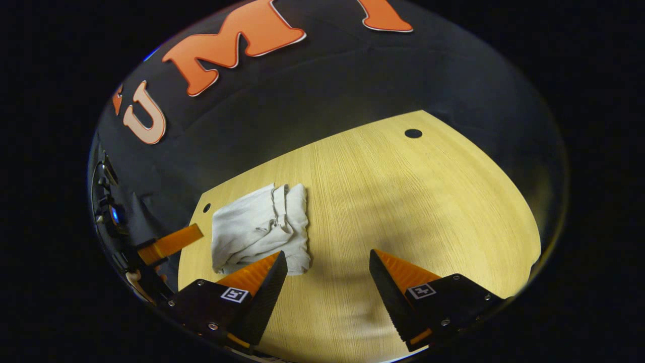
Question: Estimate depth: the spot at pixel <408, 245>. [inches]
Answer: 8.9 inches

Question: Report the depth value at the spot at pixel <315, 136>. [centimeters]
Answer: 55.6 centimeters

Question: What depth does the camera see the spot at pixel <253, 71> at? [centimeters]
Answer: 29.5 centimeters

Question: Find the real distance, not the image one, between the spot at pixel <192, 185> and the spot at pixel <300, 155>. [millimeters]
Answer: 623 millimeters

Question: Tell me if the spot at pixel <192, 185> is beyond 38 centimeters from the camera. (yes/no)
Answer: yes

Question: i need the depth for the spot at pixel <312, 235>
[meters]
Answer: 0.321 meters

